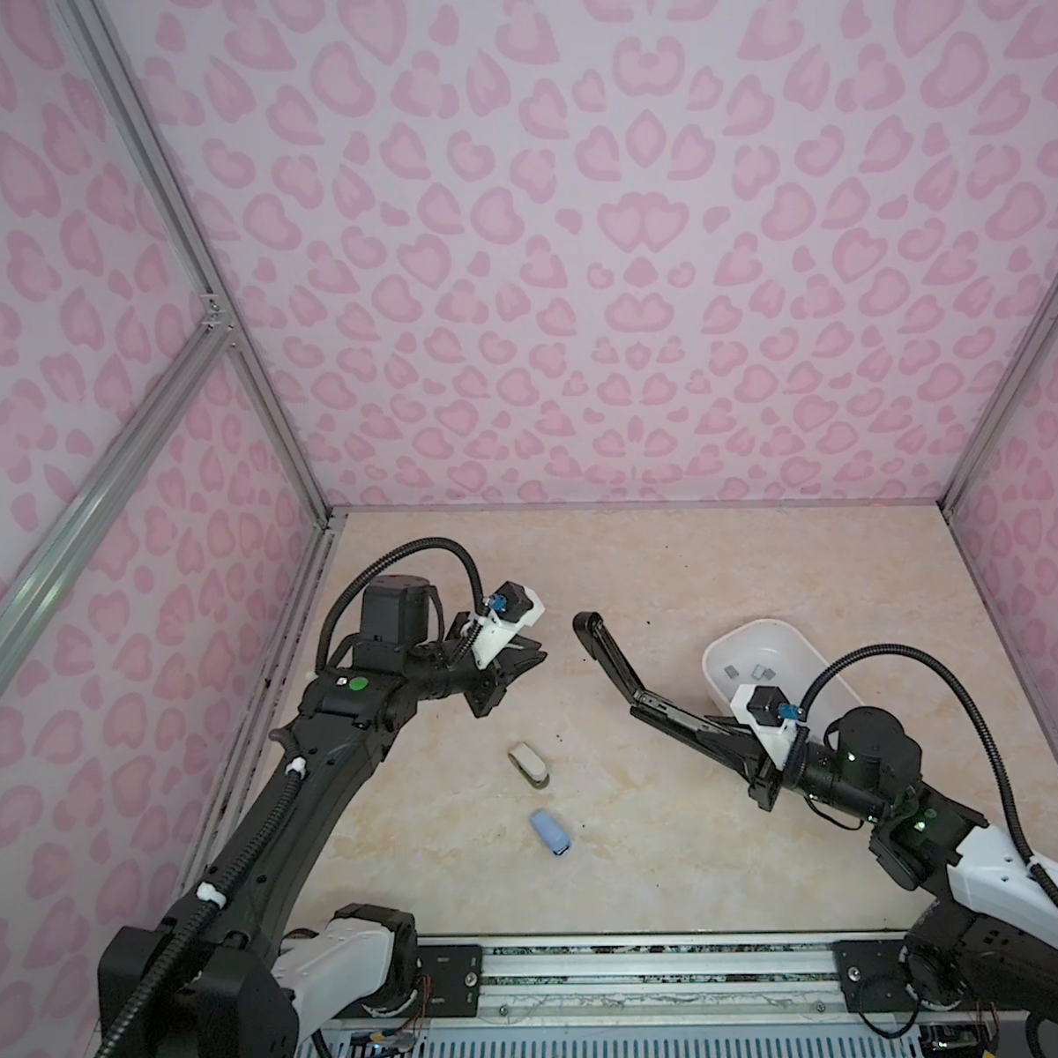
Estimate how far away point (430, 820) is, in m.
0.874
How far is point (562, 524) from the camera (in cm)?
121.0
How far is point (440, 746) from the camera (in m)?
0.947
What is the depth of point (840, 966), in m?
0.753
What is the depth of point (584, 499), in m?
1.256
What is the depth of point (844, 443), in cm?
116.8
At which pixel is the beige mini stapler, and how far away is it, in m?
(522, 756), 0.896 m
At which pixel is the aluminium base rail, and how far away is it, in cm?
(580, 985), 75.9 cm
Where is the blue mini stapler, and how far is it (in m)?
(556, 839), 0.821 m
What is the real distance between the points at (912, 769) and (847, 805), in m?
0.085
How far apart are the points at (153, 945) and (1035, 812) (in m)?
0.973
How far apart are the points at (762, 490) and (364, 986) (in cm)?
98.5
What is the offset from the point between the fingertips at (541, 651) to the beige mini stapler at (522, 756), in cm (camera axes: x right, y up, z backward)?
-3.7, -15.8, -12.0
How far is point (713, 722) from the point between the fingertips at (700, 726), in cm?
1.8
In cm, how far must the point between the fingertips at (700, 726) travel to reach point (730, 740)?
5.3
